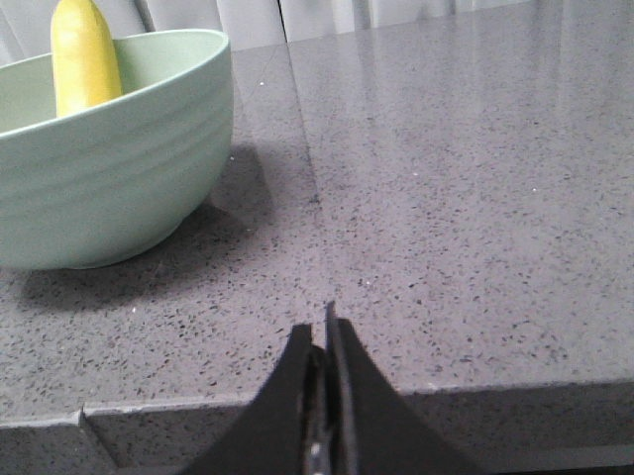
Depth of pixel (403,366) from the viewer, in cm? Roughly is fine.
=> Approx. 18cm.
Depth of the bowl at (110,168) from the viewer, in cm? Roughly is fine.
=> Approx. 21cm.
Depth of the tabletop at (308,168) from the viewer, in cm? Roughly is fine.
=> Approx. 34cm.
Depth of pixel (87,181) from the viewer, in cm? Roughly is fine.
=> Approx. 21cm.
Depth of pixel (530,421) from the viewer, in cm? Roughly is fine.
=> Approx. 18cm.
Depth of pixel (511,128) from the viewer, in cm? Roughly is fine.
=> Approx. 34cm.
